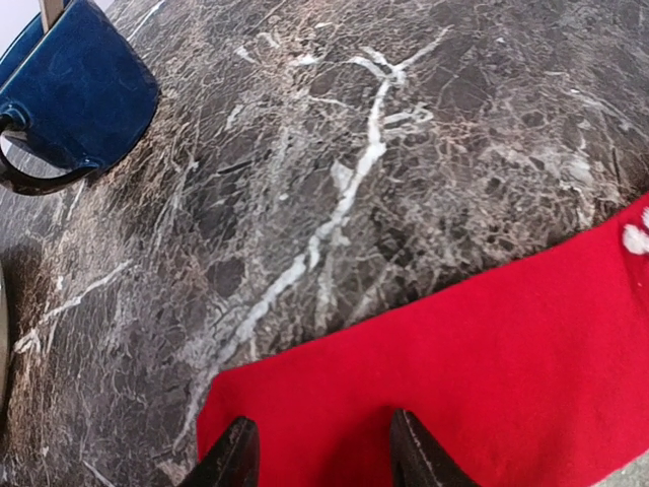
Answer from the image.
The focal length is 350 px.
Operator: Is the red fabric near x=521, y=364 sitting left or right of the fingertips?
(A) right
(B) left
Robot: A
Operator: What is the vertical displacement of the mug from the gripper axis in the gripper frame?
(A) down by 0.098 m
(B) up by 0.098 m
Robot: B
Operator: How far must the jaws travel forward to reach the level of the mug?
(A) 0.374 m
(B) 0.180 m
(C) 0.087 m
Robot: C
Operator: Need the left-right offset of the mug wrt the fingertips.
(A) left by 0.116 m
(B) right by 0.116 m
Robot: A
